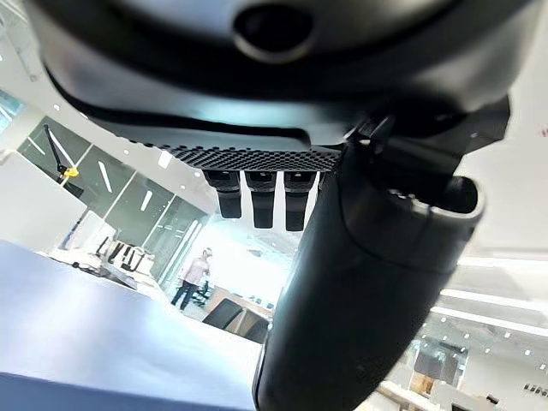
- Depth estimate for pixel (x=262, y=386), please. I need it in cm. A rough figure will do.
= 10
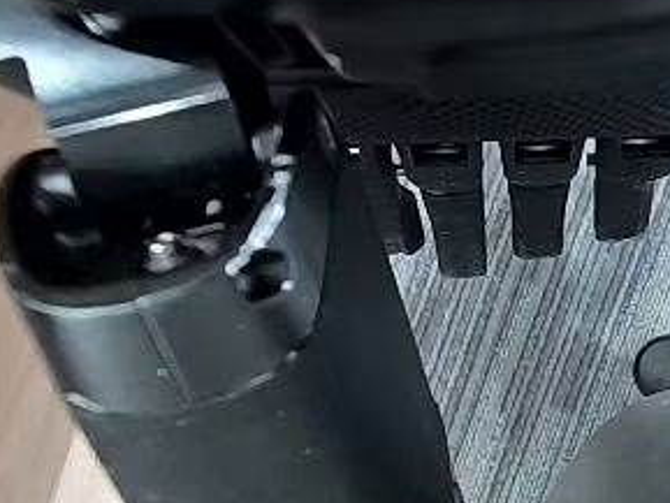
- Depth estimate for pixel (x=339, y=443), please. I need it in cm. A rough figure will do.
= 7
